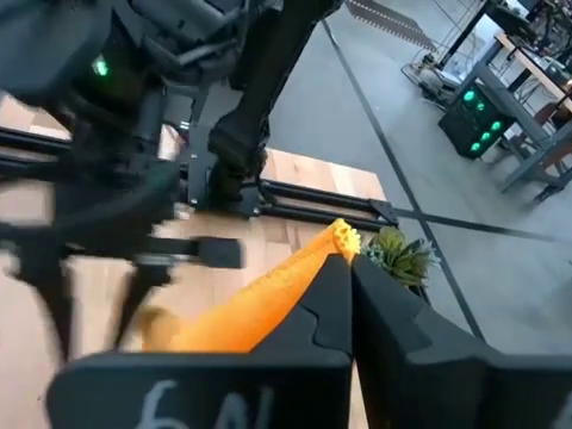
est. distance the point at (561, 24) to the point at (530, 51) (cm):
37
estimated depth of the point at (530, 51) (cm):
322
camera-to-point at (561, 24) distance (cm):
321
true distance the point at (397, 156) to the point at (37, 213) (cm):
271
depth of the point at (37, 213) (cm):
53
